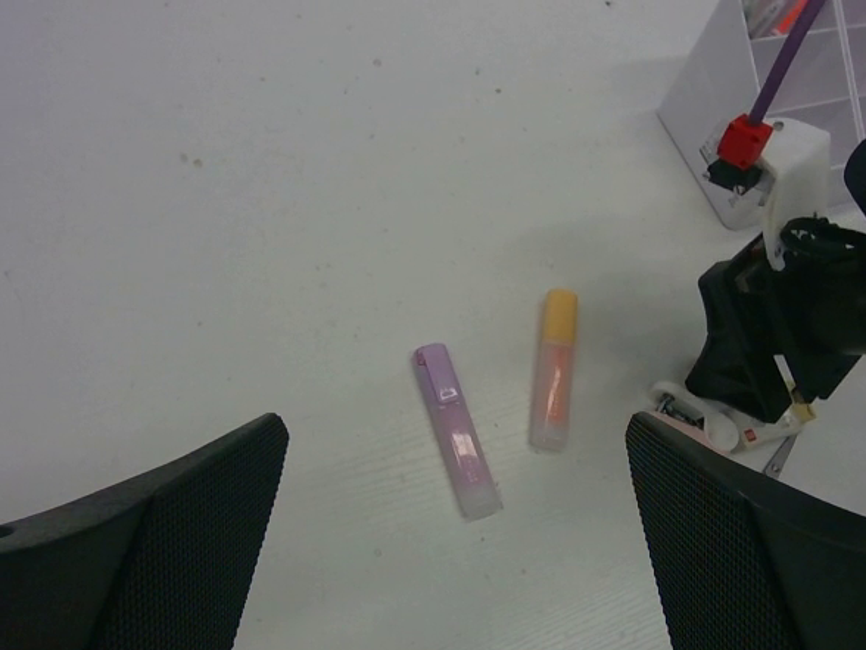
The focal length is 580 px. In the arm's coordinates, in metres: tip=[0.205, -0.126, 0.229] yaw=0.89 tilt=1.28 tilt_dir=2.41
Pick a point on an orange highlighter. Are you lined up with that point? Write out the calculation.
Orange highlighter: at (557, 339)
Where the gripper would land if lowered vertically: (399, 550)
Error right in the image ≈ 0.101 m
Error up in the image ≈ 0.142 m
Image right, in the arm's axes = (cos(yaw), sin(yaw)) = (cos(0.89), sin(0.89)) = (0.629, 0.777)
Image up, in the arm's axes = (-sin(yaw), cos(yaw)) = (-0.777, 0.629)
Move = error right · image right + error up · image up = 0.101 · (0.629, 0.777) + 0.142 · (-0.777, 0.629) = (-0.047, 0.168) m
Goal = tip + move = (0.205, -0.126) + (-0.047, 0.168) = (0.158, 0.042) m
Distance to move = √((-0.047)² + 0.168²) = 0.174 m
Lined up (within 0.02 m)? 0.174 ≥ 0.02, so no
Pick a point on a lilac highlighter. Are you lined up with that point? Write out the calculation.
Lilac highlighter: at (452, 426)
Where the gripper would land if lowered vertically: (399, 550)
Error right in the image ≈ 0.029 m
Error up in the image ≈ 0.077 m
Image right, in the arm's axes = (cos(yaw), sin(yaw)) = (cos(0.89), sin(0.89)) = (0.629, 0.777)
Image up, in the arm's axes = (-sin(yaw), cos(yaw)) = (-0.777, 0.629)
Move = error right · image right + error up · image up = 0.029 · (0.629, 0.777) + 0.077 · (-0.777, 0.629) = (-0.042, 0.071) m
Goal = tip + move = (0.205, -0.126) + (-0.042, 0.071) = (0.163, -0.055) m
Distance to move = √((-0.042)² + 0.071²) = 0.082 m
Lined up (within 0.02 m)? 0.082 ≥ 0.02, so no
